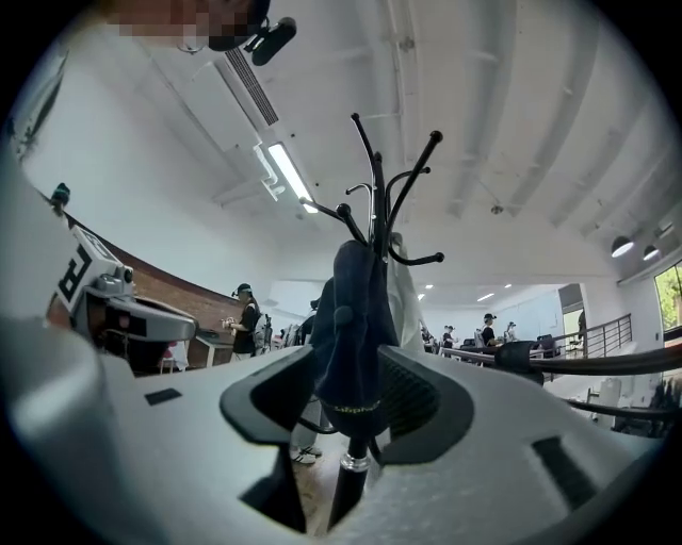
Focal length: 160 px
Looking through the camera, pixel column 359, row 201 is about 2.84 metres away.
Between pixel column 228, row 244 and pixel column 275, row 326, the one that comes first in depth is pixel column 228, row 244.
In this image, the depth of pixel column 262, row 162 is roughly 1.52 metres.
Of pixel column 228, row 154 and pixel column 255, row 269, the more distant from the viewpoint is pixel column 255, row 269.
